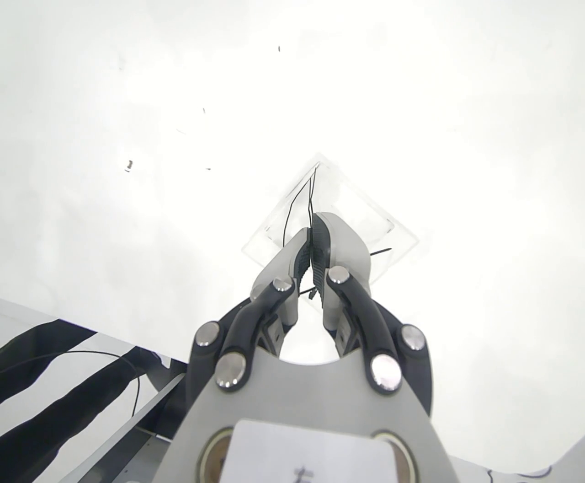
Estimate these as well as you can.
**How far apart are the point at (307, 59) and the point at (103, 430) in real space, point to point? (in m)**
The distance of the point at (307, 59) from the point at (103, 430) is about 2.158 m.

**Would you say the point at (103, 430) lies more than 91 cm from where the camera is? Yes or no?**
yes

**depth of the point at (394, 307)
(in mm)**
The distance from the camera to the point at (394, 307) is 199 mm.

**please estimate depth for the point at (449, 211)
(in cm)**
The distance from the camera to the point at (449, 211) is 17.2 cm.

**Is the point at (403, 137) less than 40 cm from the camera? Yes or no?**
yes

